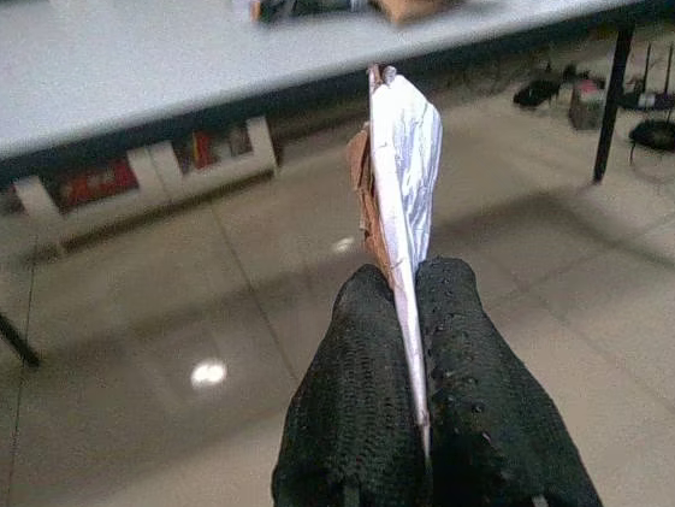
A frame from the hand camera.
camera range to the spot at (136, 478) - 35.0in
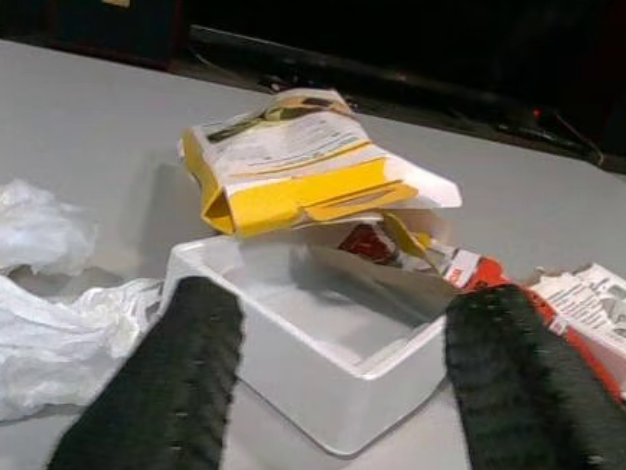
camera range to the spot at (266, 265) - 10.6in
